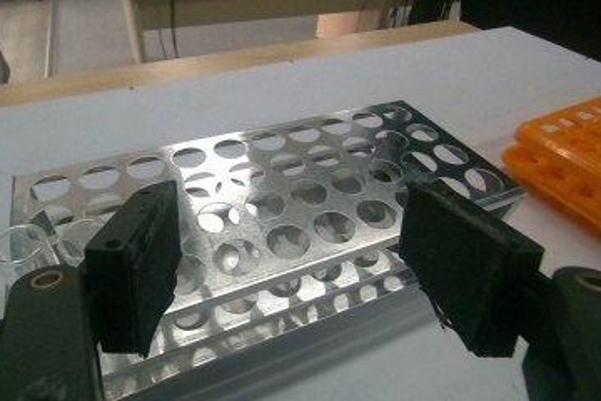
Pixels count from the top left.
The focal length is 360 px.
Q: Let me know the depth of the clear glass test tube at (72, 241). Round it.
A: It's 15 cm away.
